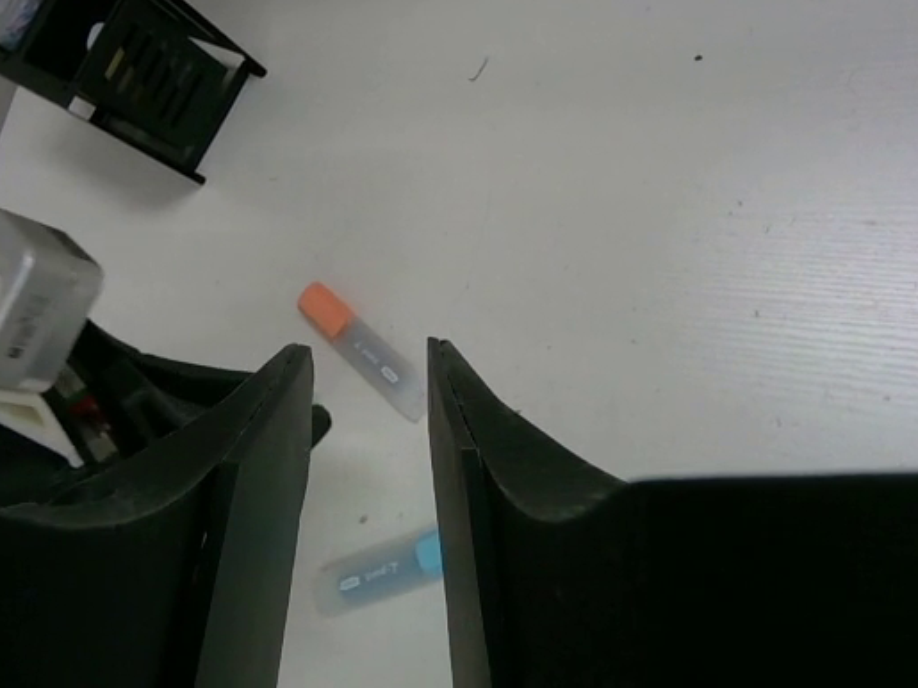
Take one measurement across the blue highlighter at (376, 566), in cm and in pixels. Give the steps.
Real size ~ 2.8 cm
Edges: (370, 548), (388, 598)
Size in pixels = sqrt((388 - 370)**2 + (598 - 548)**2) = 53 px
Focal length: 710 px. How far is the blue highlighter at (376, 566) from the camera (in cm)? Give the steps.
Distance = focal length * real size / size in pixels = 710 * 2.8 / 53 = 37.5 cm
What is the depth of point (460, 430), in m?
0.09
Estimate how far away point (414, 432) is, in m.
0.41
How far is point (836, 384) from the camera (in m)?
0.32
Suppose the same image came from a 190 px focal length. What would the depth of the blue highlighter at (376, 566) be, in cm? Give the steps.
Distance = focal length * real size / size in pixels = 190 * 2.8 / 53 = 10.0 cm
